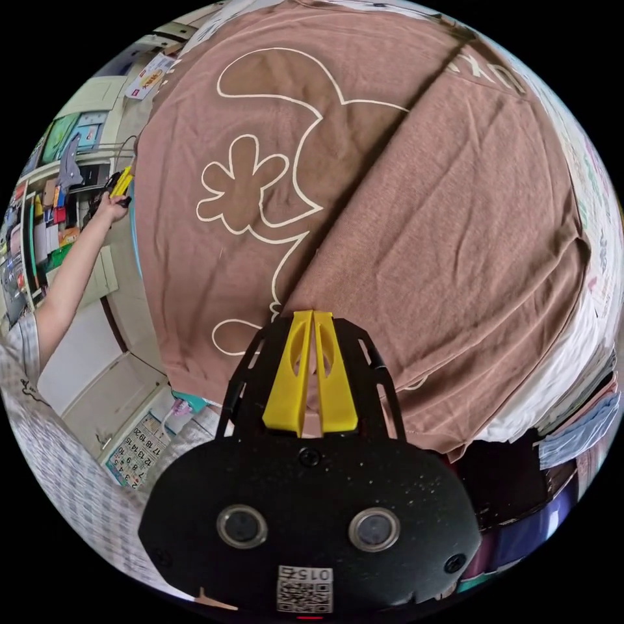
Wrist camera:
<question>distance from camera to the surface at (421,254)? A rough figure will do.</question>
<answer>14 centimeters or so.</answer>
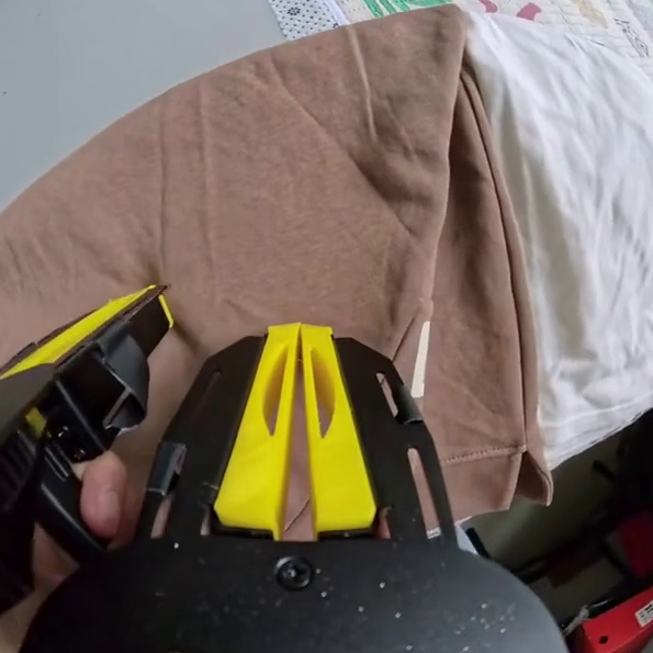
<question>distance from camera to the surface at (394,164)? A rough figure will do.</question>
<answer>21 centimeters or so.</answer>
